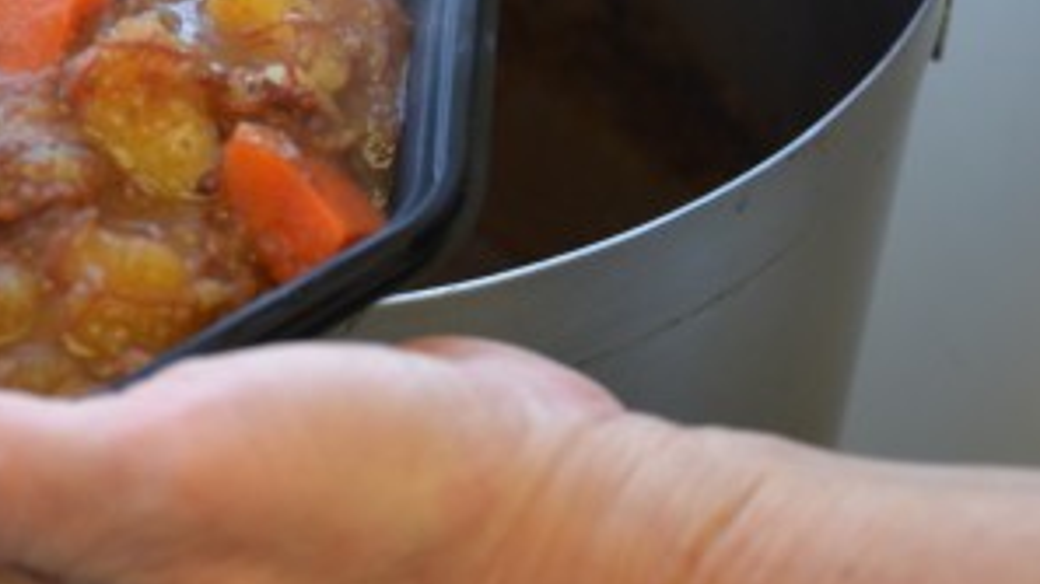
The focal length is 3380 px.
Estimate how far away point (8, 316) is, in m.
0.505
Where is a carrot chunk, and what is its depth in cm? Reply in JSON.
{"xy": [292, 201], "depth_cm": 51.0}
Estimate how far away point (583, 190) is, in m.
0.830
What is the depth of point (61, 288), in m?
0.507
